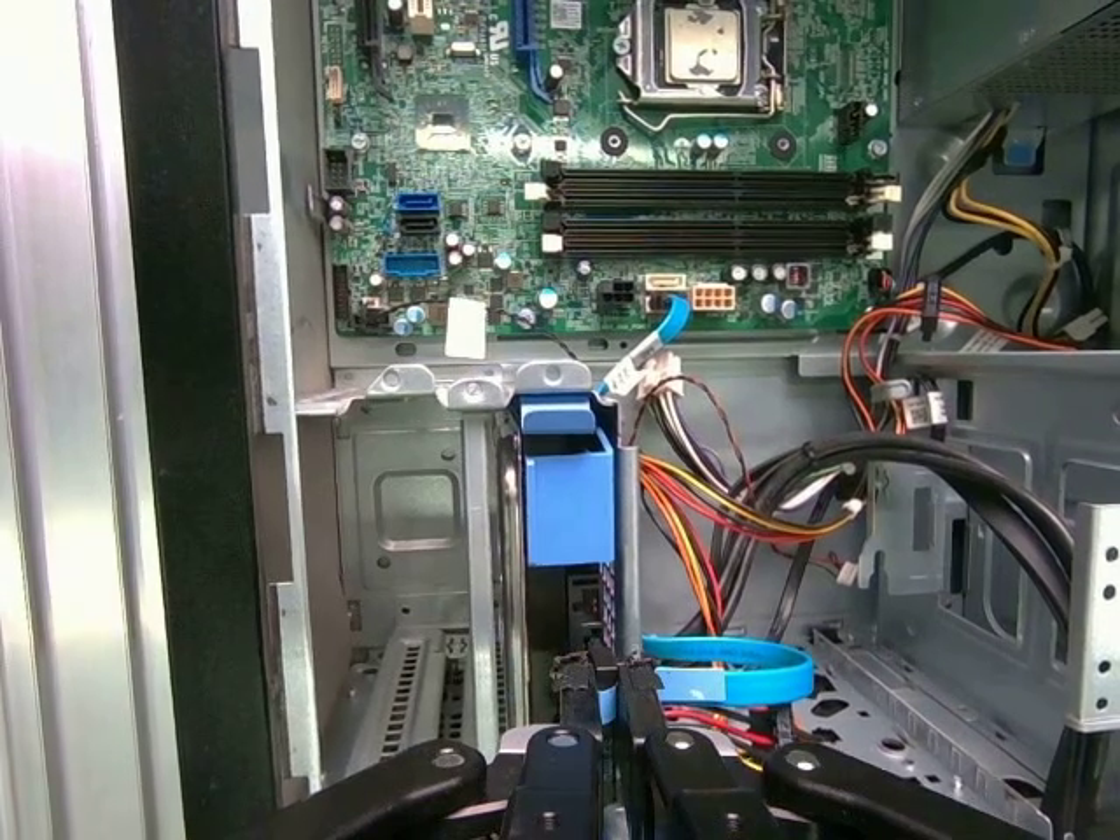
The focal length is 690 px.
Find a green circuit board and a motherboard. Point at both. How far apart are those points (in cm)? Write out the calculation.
Green circuit board: pixel (429, 105), depth: about 28.3 cm
Motherboard: pixel (566, 165), depth: about 29.2 cm
Offset in the image plane: about 6.0 cm
Depth offset = 29.2 - 28.3 = 0.9 cm
Total distance = sqrt(offset in the image plane^2 + depth offset^2) = sqrt(6.0^2 + 0.9^2) = 6.1 cm
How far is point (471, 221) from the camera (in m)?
0.290
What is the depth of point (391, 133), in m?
0.283
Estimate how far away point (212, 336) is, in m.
0.135
